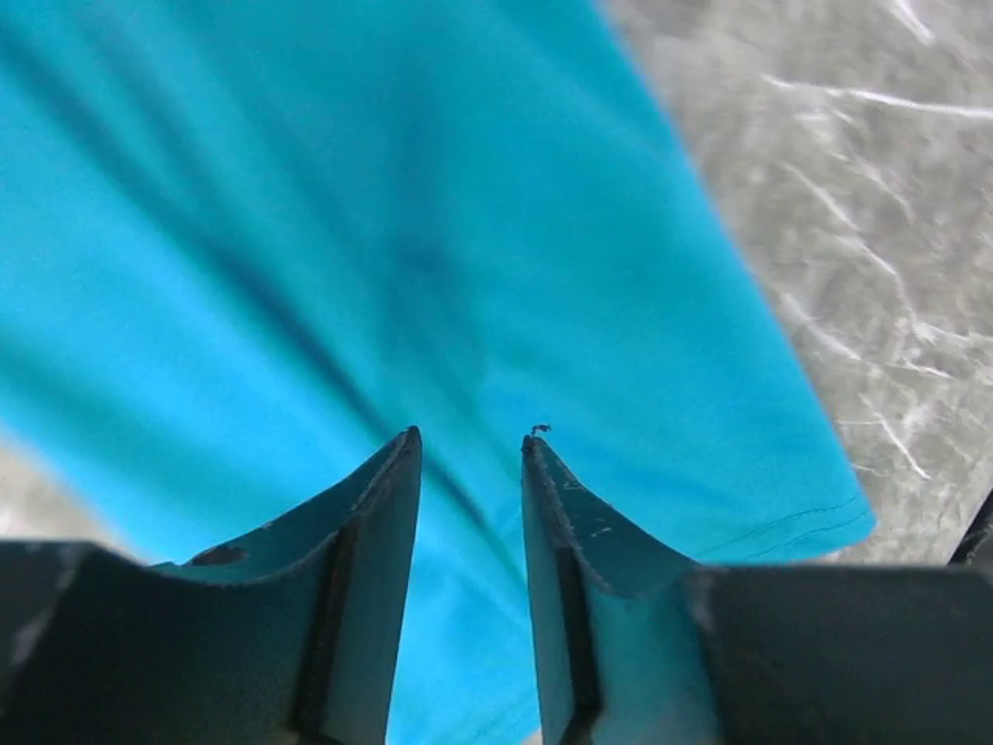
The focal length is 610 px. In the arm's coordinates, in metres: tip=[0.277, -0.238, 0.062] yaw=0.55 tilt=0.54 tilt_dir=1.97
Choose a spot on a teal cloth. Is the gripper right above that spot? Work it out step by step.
Teal cloth: pixel (304, 232)
Where the gripper would land: (464, 377)
Error right in the image ≈ -0.044 m
Error up in the image ≈ 0.047 m
Image right, in the arm's axes = (cos(yaw), sin(yaw)) = (cos(0.55), sin(0.55)) = (0.853, 0.523)
Image up, in the arm's axes = (-sin(yaw), cos(yaw)) = (-0.523, 0.853)
Move = error right · image right + error up · image up = -0.044 · (0.853, 0.523) + 0.047 · (-0.523, 0.853) = (-0.062, 0.017) m
Target = tip + move = (0.277, -0.238) + (-0.062, 0.017) = (0.215, -0.221) m
Length of the move = √((-0.062)² + 0.017²) = 0.064 m
Lined up (within 0.02 m)? 0.064 ≥ 0.02, so no
